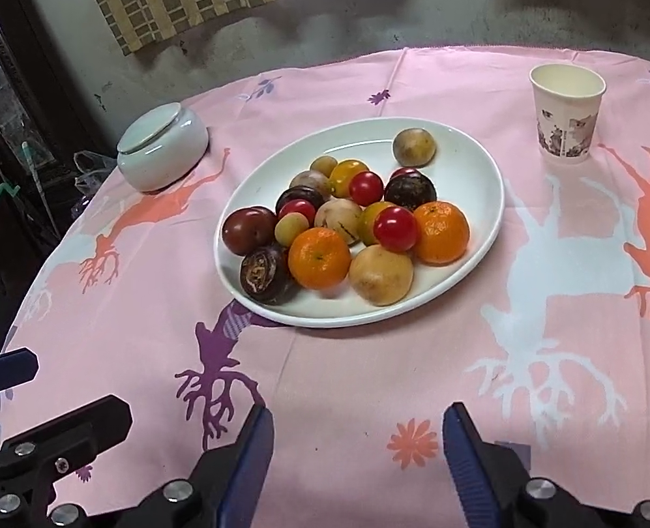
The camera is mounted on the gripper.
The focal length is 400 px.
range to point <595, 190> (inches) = 11.6
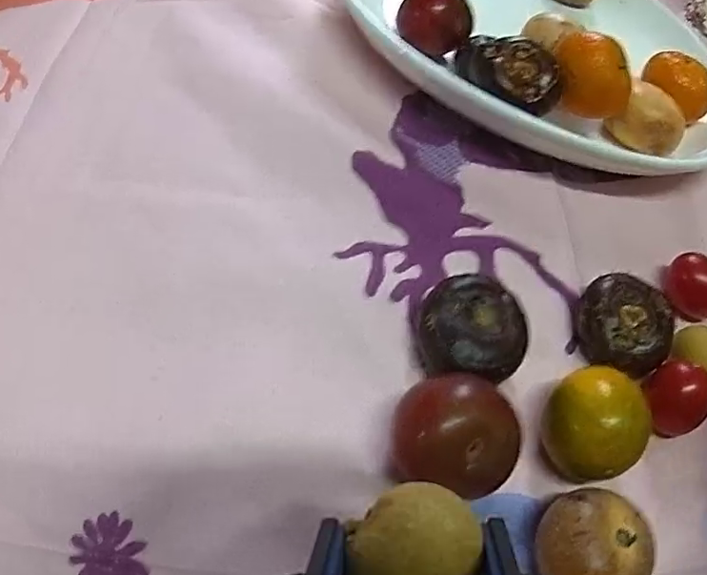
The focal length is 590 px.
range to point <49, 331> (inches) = 7.5
